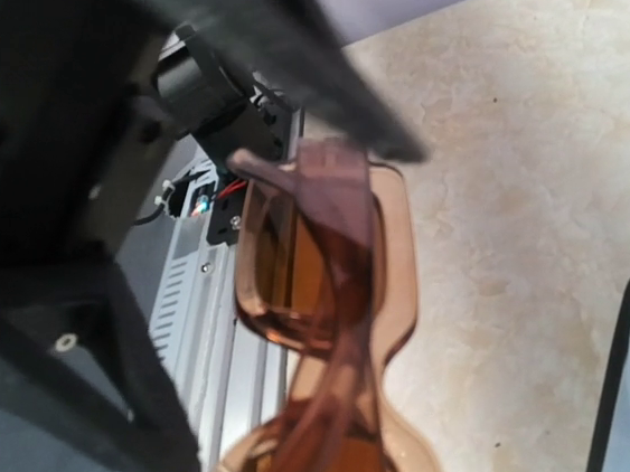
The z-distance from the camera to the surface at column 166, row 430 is 122 mm.
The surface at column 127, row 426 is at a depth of 115 mm.
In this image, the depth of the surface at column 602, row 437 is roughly 212 mm.
